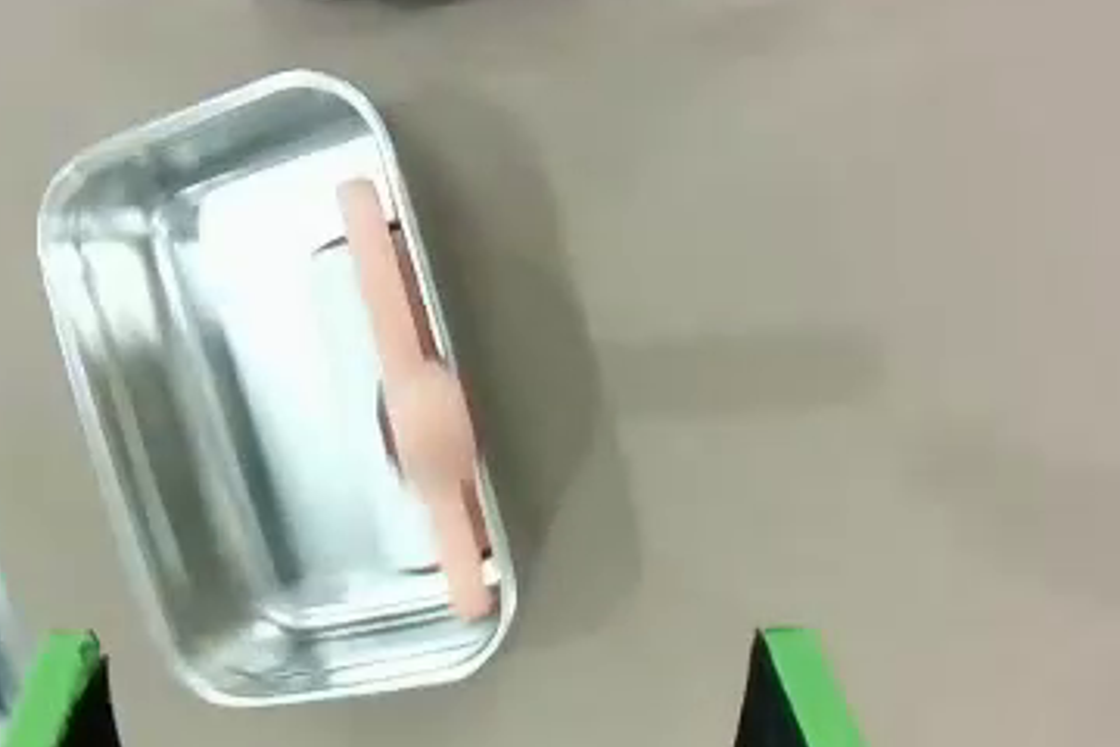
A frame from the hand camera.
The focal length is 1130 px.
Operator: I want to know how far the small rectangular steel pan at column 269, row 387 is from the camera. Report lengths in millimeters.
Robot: 400 mm
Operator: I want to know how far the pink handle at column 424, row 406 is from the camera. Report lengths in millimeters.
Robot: 315 mm
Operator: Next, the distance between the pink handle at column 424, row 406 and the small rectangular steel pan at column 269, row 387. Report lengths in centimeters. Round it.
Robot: 10 cm
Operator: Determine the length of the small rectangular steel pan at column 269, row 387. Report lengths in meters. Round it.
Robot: 0.19 m
